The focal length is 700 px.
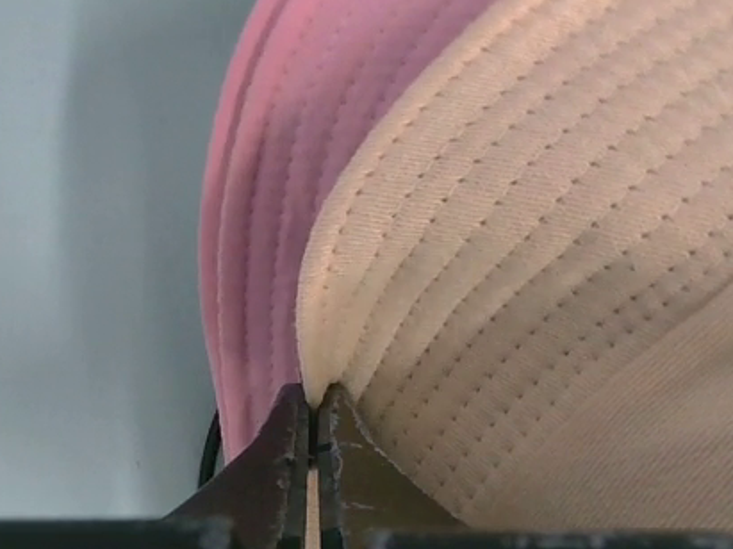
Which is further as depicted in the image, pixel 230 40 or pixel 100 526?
pixel 230 40

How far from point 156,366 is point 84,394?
2.5 cm

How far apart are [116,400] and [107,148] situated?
0.267 feet

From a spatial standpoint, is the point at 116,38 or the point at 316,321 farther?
the point at 116,38

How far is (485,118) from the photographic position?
0.452 feet

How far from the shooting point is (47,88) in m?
0.213

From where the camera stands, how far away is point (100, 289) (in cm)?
21.6

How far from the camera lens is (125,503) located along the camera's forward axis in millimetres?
212

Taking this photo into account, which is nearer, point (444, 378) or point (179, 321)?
point (444, 378)

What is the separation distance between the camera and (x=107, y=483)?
0.687 feet

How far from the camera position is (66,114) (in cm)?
21.6

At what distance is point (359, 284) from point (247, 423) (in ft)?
0.181

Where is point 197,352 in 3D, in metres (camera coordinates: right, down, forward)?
(-0.059, 0.026, 0.234)

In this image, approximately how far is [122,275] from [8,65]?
7.2cm

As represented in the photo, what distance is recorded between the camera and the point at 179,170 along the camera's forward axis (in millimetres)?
238

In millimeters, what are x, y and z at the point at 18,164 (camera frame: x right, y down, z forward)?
(-105, -33, 205)

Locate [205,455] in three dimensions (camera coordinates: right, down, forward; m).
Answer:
(-0.055, 0.061, 0.230)

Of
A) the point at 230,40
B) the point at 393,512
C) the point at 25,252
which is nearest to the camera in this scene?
the point at 393,512

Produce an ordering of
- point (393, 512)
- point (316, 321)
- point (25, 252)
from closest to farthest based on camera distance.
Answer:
point (393, 512), point (316, 321), point (25, 252)

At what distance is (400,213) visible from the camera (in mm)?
139

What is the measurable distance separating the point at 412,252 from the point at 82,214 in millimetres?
124

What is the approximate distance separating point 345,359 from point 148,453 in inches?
4.31

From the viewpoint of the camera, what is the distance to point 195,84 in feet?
0.805
